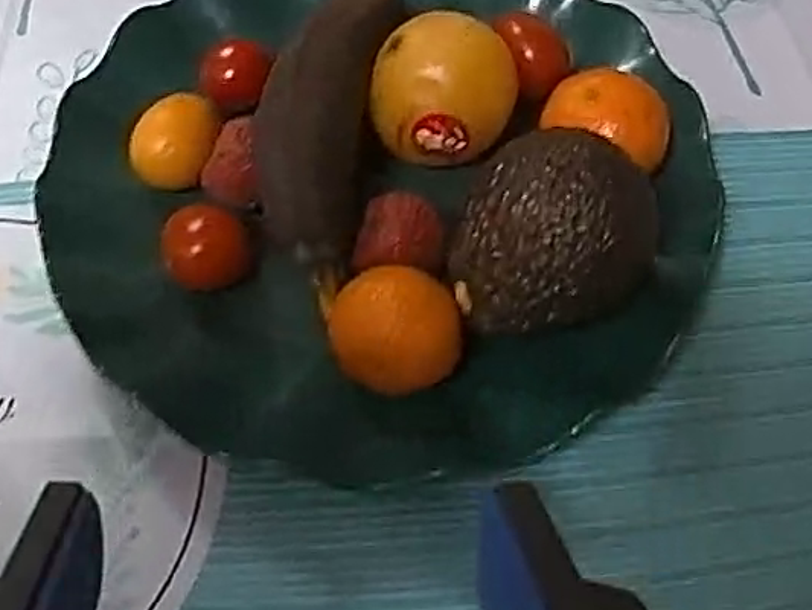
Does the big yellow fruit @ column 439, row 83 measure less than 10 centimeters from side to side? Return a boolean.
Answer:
true
